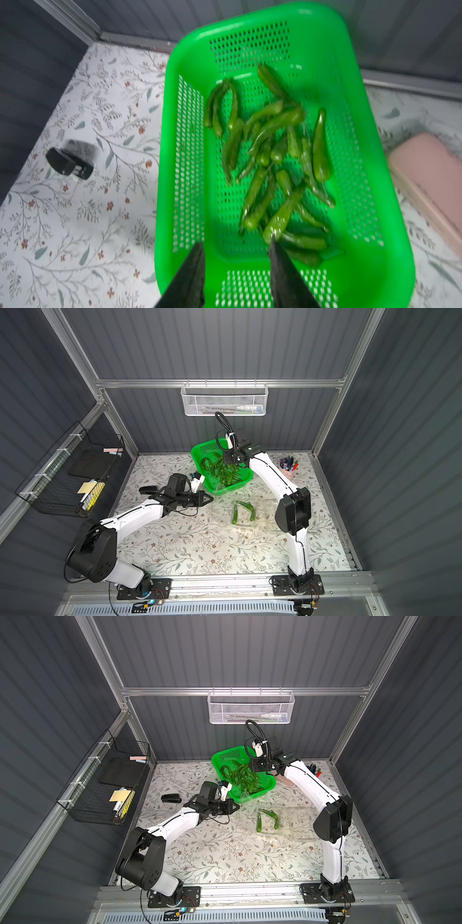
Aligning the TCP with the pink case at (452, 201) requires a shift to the right.
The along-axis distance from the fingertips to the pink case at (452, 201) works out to 11.8 cm.
